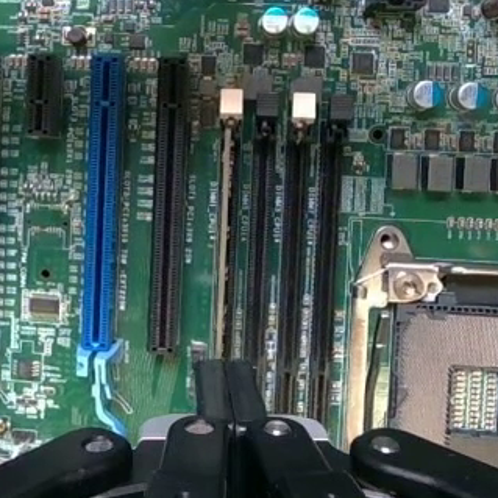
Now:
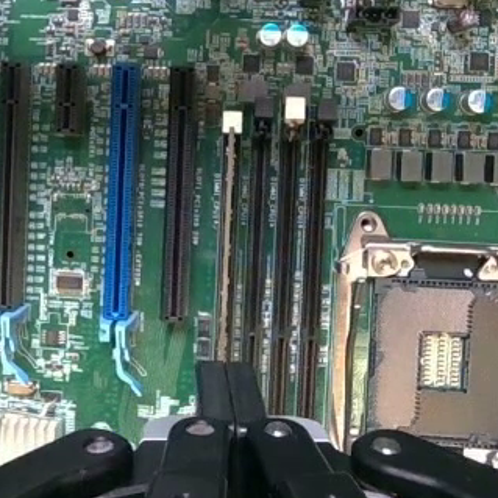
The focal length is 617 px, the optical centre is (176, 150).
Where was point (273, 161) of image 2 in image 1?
[279, 167]
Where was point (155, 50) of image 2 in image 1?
[142, 39]
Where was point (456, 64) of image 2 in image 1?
[492, 55]
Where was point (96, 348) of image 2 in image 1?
[74, 382]
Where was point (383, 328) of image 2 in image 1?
[406, 362]
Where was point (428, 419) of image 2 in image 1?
hidden
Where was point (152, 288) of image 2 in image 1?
[138, 313]
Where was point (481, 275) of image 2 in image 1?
out of view
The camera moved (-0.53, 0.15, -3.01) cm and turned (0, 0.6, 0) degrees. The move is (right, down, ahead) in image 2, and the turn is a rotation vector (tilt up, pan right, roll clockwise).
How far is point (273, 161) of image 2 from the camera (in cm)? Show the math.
In image 1: (279, 167)
Lens distortion: small
With the camera's turn undone = (279, 167) rotated by (0, -0.6, 0) degrees = (272, 167)
Disparity in y = 167 - 161 = 6 px, too small to triangulate
Depth: about 22.0 cm
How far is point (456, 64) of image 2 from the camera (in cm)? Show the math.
In image 1: (492, 55)
Lens distortion: small
With the camera's turn undone = (492, 55) rotated by (0, -0.6, 0) degrees = (484, 56)
Disparity in x = 484 - 456 = 28 px
Pixels from centre = 484 - 176 = 308 px
Depth = (focal length * move right - pixels from centre * move ahead) / disparity = (617 * (-0.53) - 308 * (-3.01)) / 28 = (-327.01 - (-927.08)) / 28 = 600.07 / 28 = 21.4 cm
